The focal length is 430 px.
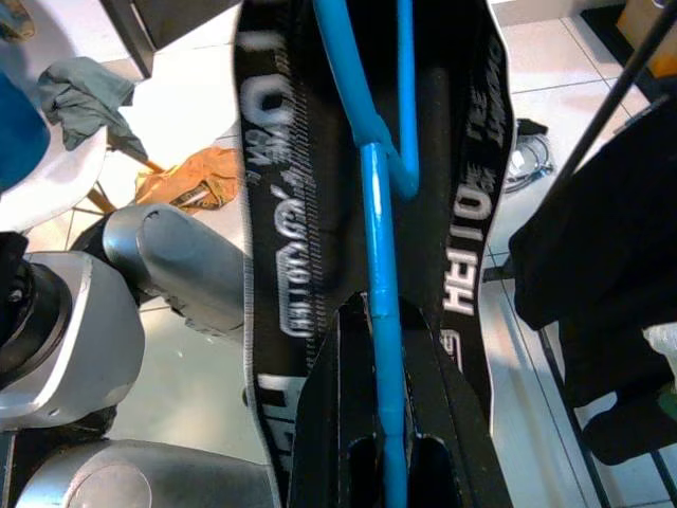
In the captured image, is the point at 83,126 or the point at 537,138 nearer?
the point at 83,126

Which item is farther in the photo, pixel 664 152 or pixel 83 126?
pixel 83 126

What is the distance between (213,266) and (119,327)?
4.01 inches

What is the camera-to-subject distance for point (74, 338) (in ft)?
0.901

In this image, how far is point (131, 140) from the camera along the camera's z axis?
821 millimetres

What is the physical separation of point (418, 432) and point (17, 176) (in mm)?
931

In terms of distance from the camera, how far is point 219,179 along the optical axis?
103.5cm

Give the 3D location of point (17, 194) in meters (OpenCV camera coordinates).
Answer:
(-0.582, -0.100, 0.775)

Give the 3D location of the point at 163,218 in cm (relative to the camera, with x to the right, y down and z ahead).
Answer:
(-15.0, -2.6, 36.8)

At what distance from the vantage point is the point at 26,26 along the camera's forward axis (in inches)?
26.10

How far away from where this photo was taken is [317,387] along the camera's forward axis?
7.3 cm

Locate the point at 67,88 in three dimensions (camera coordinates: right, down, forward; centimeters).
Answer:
(-47.9, -28.5, 75.5)

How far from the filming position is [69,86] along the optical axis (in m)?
0.755

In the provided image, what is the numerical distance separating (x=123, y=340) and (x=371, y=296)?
0.305 m

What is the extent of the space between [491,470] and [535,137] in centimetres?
119.5

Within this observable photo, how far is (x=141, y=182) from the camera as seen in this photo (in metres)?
1.023

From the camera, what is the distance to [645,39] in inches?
17.20

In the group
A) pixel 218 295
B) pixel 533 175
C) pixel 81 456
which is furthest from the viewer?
pixel 533 175

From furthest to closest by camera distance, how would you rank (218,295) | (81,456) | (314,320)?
(218,295)
(81,456)
(314,320)

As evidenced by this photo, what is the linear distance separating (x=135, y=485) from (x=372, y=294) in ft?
0.839

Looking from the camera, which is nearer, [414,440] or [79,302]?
[414,440]

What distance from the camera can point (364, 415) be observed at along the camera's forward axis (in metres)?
0.067
